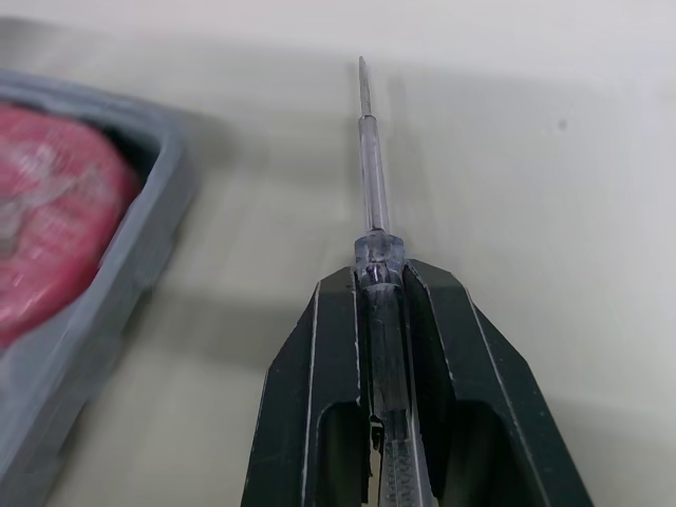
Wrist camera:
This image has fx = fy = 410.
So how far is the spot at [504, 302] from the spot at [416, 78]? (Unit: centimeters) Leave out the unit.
7.6
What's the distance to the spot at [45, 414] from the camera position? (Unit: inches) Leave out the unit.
3.1
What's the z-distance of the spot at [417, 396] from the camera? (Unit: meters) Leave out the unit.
0.075
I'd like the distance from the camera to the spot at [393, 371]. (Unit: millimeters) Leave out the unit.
79
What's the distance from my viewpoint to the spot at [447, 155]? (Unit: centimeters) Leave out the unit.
11.9
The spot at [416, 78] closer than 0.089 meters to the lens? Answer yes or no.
no
